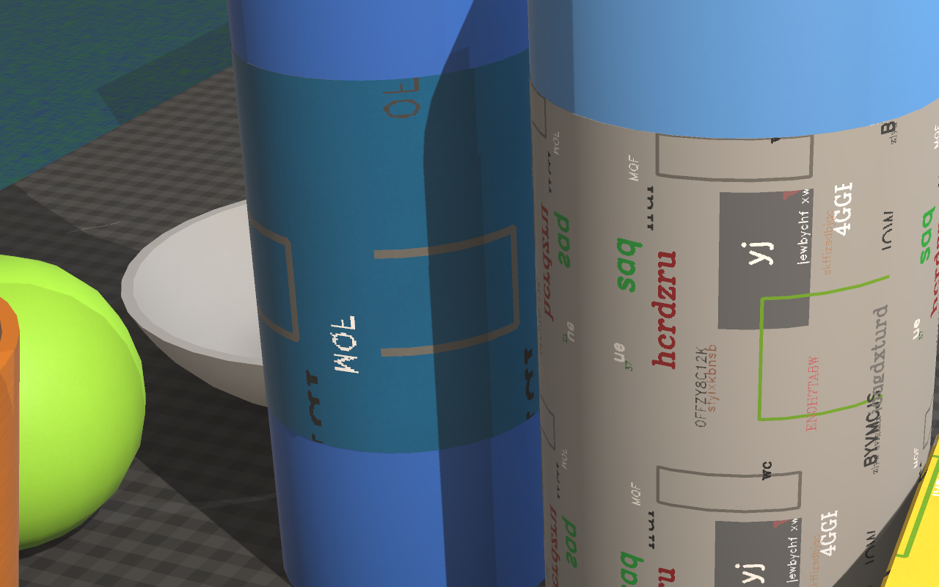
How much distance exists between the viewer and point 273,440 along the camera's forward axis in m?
0.38

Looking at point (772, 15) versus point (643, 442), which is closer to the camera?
point (772, 15)

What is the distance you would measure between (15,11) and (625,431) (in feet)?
11.49

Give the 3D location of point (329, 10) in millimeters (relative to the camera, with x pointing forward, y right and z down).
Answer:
(320, -24, -49)

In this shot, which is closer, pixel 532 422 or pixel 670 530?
pixel 670 530

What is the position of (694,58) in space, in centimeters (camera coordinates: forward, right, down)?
(27.2, 3.3, -3.5)

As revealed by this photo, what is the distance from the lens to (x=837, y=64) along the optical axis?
0.893ft

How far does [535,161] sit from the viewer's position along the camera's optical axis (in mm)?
309

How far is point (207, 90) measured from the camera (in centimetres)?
69.7

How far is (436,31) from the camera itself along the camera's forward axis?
1.057 feet

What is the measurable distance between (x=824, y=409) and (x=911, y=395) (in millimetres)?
20

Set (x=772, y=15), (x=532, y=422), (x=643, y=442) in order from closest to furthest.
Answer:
1. (x=772, y=15)
2. (x=643, y=442)
3. (x=532, y=422)

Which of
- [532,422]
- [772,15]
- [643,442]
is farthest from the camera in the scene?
[532,422]

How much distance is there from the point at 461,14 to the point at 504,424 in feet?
0.28

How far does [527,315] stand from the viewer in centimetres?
35.7

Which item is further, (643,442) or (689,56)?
(643,442)

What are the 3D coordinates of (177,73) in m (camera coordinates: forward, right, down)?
(3.216, -0.510, -0.385)

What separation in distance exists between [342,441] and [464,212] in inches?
2.09

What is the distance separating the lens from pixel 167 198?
59.6 cm

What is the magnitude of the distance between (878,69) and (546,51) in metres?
0.05

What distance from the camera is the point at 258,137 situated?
34.2 centimetres

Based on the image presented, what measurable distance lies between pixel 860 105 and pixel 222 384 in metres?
0.20

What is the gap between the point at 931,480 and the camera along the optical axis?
1.032 feet
